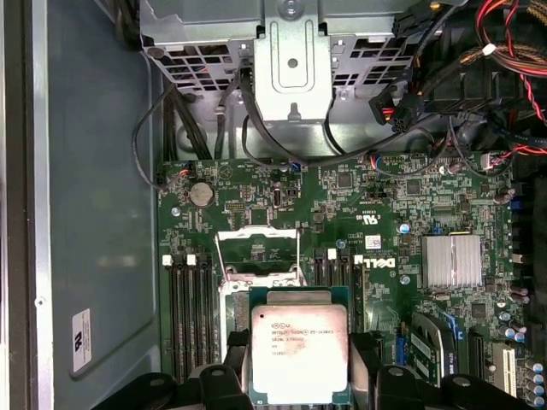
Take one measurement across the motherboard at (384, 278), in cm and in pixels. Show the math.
True size ≈ 30.2 cm
Opposite edges: (160, 280), (513, 277)
Apparent size = √((513 - 160)² + (280 - 277)²) = 353 px
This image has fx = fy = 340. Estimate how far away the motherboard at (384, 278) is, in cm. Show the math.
Depth = focal length × true size / apparent size = 340 × 30.2 / 353 = 29.1 cm
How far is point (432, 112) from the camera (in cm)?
23.2
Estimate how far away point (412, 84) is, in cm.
21.0
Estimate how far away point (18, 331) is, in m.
0.144
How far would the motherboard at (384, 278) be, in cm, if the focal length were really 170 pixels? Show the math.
Depth = focal length × true size / apparent size = 170 × 30.2 / 353 = 14.5 cm
